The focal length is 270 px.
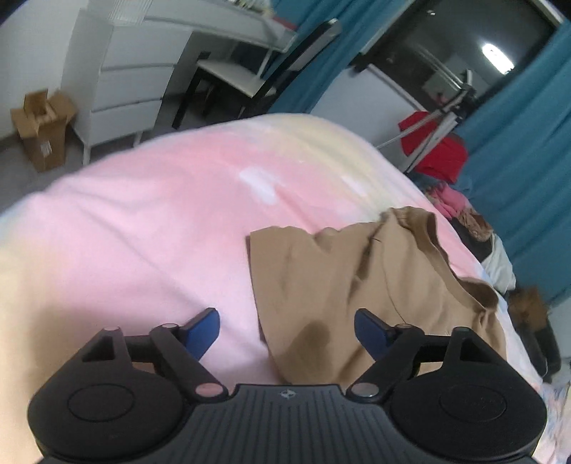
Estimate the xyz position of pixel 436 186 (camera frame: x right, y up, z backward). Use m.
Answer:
(0.848, 0.358, -1.393)

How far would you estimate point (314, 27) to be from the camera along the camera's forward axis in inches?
52.70

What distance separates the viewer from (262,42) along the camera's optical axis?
116.3 cm

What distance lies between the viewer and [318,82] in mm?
1508

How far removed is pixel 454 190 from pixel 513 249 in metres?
0.786

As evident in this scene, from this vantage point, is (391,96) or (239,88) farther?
(391,96)

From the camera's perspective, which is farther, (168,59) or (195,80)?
(195,80)

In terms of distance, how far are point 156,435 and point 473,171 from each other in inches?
73.91

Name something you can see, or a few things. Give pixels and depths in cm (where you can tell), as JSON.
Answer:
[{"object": "shirt", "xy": [339, 285]}, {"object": "cardboard box", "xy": [43, 128]}, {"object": "chair", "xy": [250, 75], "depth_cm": 138.2}, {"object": "white dresser", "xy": [125, 82], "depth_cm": 71.8}]

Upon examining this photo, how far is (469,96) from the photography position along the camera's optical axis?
81.8 centimetres

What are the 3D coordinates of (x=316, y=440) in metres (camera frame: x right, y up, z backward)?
(0.005, -0.041, -0.047)

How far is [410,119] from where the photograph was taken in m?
1.338

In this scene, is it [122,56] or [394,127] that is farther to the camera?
[394,127]

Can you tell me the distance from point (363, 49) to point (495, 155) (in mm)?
1094

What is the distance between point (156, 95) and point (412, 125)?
1.248m

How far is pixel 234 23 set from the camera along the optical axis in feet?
2.910

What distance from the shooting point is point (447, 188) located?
4.427 ft

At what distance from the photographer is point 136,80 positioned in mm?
754
